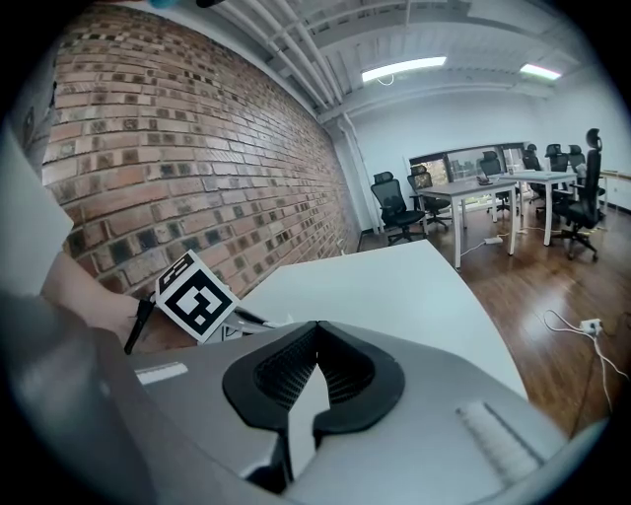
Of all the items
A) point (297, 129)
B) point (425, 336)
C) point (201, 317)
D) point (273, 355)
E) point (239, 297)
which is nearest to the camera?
point (273, 355)

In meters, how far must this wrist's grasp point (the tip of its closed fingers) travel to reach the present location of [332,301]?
0.218

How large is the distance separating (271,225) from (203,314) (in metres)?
0.605

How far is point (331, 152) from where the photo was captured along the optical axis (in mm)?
2472

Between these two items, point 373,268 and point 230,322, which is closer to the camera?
point 230,322

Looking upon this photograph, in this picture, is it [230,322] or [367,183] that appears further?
[367,183]

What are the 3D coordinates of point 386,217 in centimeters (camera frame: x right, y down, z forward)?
(104.3, -47.5, 218.6)

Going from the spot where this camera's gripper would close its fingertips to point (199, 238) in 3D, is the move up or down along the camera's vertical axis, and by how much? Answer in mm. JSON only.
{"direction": "up", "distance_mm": 82}

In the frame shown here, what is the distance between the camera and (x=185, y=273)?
0.401ft

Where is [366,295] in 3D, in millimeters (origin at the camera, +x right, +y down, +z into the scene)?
(95, 98, 291)

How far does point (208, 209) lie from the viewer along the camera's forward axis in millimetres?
415

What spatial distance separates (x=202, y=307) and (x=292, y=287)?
0.319 meters

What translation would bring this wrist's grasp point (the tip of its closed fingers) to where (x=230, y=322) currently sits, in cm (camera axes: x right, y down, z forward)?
(-10.6, 4.0, 5.3)

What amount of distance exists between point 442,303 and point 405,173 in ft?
10.945

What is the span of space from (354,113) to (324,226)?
2.449 m

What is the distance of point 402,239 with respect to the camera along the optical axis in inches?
90.47

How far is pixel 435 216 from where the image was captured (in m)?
2.334

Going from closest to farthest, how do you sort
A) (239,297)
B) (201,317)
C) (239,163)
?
(201,317) → (239,297) → (239,163)

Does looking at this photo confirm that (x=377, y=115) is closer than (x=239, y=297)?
No

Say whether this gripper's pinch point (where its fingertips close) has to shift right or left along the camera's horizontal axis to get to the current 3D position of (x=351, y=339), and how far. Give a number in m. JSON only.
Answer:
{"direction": "right", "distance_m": 0.025}

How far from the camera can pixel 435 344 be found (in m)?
0.140

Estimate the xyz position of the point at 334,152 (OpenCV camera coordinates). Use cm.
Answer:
(29.8, -196.2, 274.1)

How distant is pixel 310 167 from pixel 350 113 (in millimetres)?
1959

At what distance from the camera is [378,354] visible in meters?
0.061

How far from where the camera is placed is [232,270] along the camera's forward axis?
460mm

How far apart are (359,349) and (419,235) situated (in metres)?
2.781

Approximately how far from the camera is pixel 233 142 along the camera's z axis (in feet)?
1.754
